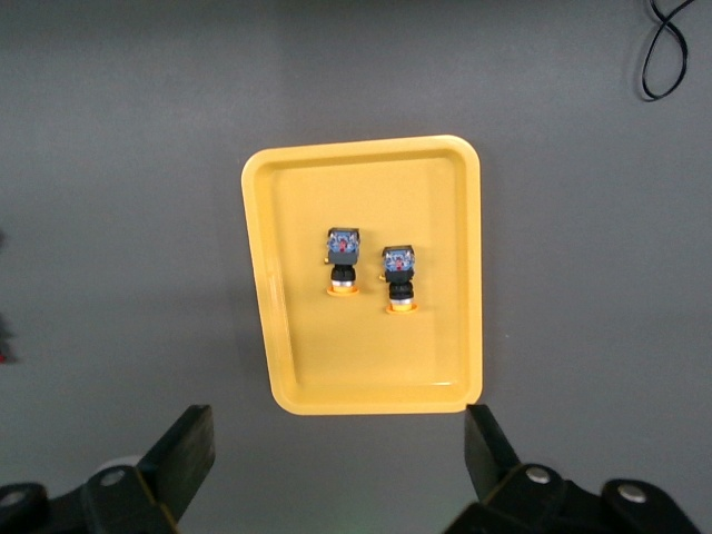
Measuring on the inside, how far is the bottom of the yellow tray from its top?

roughly 1 inch

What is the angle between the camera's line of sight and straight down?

roughly 15°

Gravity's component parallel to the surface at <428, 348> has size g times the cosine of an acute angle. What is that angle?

roughly 90°

